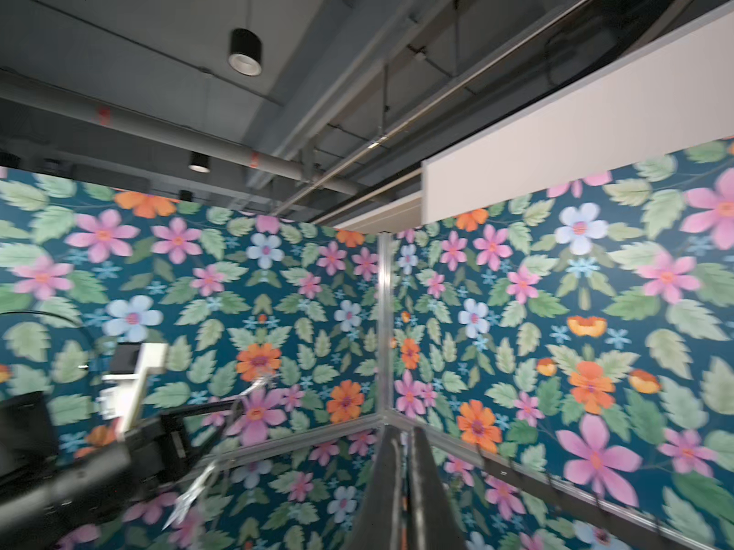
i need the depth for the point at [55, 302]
63.0 cm
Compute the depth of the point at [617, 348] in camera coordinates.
47.4 cm
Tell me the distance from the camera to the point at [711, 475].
37.8 cm
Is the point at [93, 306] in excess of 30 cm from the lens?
yes
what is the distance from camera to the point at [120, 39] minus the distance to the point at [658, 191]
204.0 cm
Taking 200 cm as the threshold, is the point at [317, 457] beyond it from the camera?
no
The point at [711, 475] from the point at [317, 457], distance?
82.6 cm
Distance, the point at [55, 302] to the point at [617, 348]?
100.1 cm
